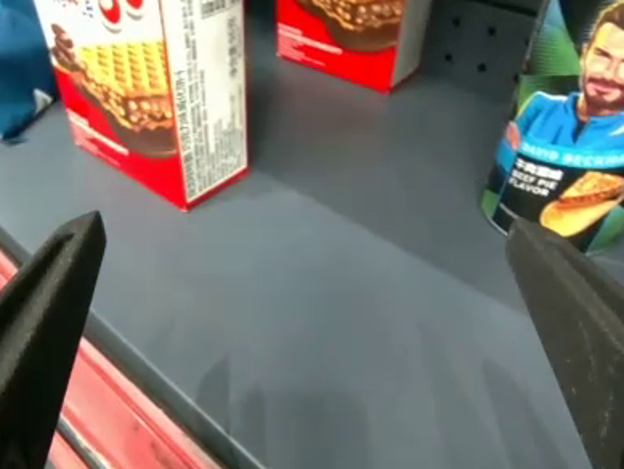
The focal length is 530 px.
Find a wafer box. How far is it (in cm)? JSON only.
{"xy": [140, 15], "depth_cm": 23.4}
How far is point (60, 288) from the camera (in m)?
0.10
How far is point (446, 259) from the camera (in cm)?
26.6
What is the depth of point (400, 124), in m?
0.35
